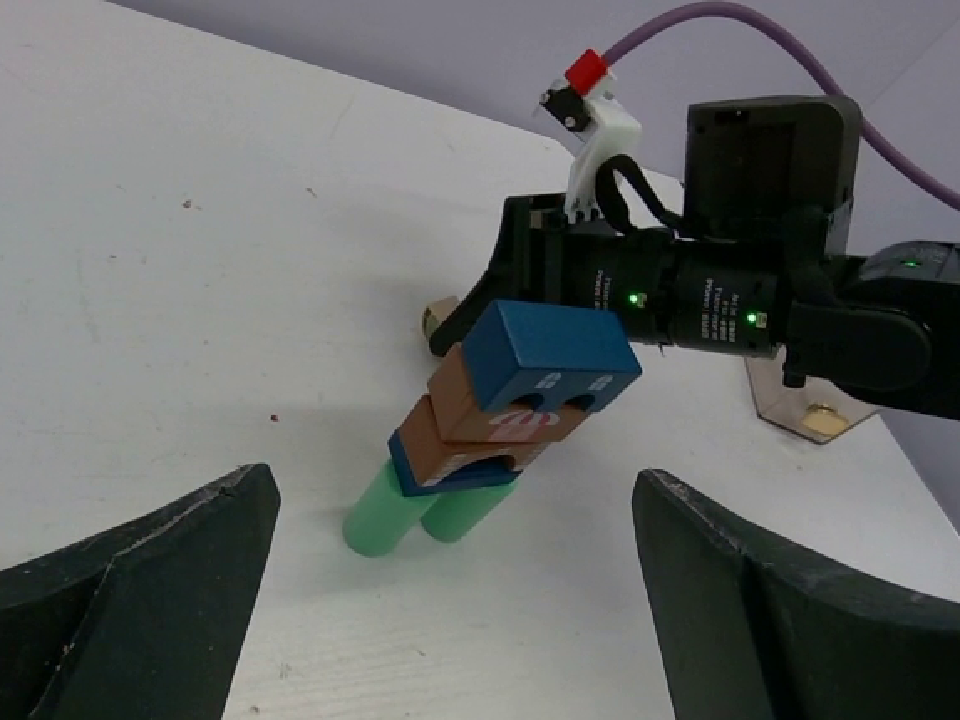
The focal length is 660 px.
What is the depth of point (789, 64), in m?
0.70
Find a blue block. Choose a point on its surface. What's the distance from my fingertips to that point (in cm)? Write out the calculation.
Where the fingertips would meet: pixel (451, 482), depth ≈ 14.9 cm
Blue block: pixel (557, 355), depth ≈ 23.0 cm
Forward = object depth − fingertip depth = 23.0 − 14.9 = 8.1 cm
Right of the fingertips ≈ 3.4 cm
Down from the fingertips ≈ -3.5 cm
Straight-line distance = √(forward² + right² + down²) = √(8.1² + 3.4² + (-3.5)²) = 9.5 cm
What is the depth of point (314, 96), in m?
0.54
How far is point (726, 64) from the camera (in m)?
0.68
